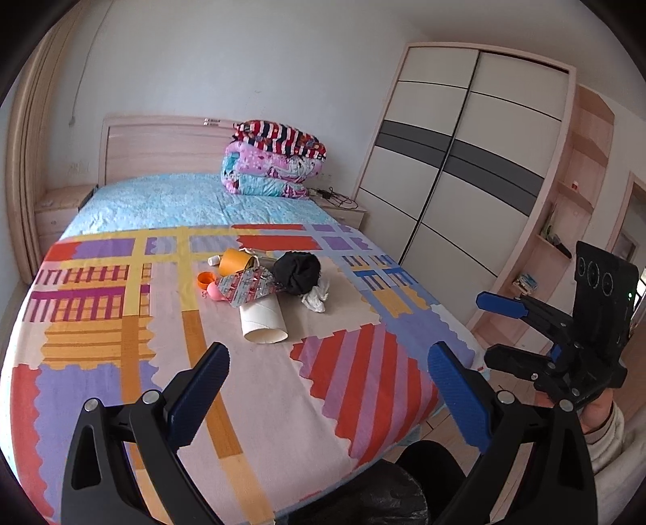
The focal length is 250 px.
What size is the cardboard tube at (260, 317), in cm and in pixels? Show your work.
Physical size ≈ 5.8 cm
Endpoints: (255, 300), (268, 343)
Apparent size = √((268 − 255)² + (343 − 300)²) = 45 px
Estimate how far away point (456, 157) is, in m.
1.582
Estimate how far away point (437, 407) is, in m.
0.320
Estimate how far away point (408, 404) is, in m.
0.282
